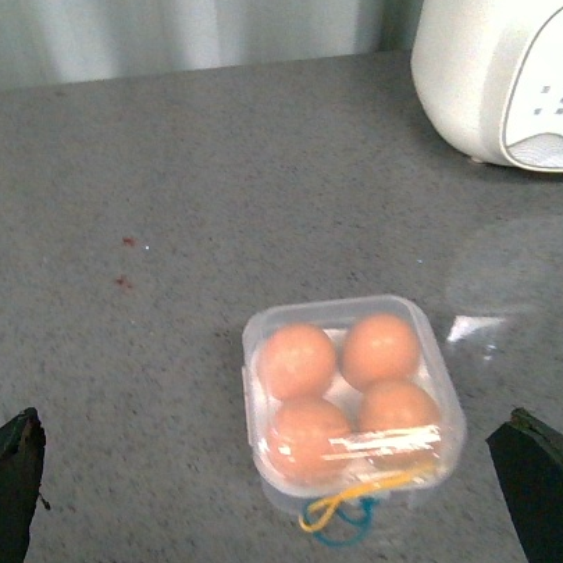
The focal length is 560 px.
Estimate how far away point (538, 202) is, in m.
0.433
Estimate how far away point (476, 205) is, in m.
0.436
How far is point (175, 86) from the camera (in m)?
0.612
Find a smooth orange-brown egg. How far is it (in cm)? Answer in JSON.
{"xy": [302, 451], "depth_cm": 25.1}
